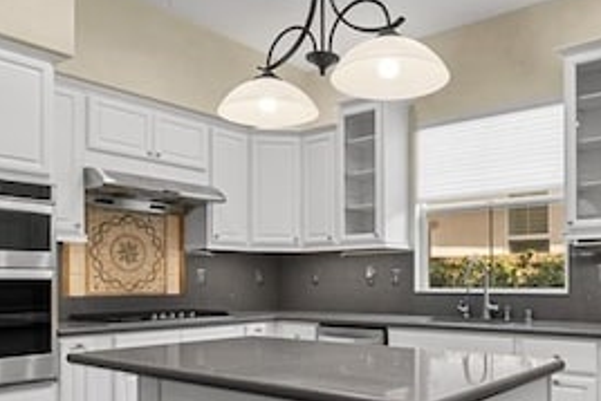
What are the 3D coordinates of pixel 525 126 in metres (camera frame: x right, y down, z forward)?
(1.61, -0.51, 4.28)

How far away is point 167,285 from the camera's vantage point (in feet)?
16.5

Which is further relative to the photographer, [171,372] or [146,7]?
[146,7]

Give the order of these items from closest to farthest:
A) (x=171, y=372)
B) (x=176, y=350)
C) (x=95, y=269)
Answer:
(x=171, y=372) → (x=176, y=350) → (x=95, y=269)

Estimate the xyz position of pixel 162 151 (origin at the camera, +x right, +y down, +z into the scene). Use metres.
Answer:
(-0.94, -0.32, 4.69)

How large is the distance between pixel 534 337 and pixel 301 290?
2.71 meters

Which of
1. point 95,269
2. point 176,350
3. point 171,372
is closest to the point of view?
point 171,372

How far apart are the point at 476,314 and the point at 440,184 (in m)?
1.05

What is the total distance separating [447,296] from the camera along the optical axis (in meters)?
4.59

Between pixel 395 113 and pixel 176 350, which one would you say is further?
pixel 395 113

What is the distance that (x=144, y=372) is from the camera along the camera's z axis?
205cm

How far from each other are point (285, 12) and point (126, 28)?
1.12m

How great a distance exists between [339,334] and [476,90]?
2.08 metres

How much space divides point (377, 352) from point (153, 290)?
2982 mm

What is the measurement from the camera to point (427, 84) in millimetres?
2233

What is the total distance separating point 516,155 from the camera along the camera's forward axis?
4305 mm

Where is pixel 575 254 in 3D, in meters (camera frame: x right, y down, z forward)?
(1.83, 0.36, 3.87)

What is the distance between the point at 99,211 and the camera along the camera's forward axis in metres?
4.64

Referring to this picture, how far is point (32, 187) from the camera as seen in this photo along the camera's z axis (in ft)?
11.9

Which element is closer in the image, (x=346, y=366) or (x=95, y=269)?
(x=346, y=366)

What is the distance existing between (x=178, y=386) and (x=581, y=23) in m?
3.46

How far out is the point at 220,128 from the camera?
5.16 m

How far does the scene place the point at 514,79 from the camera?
440cm
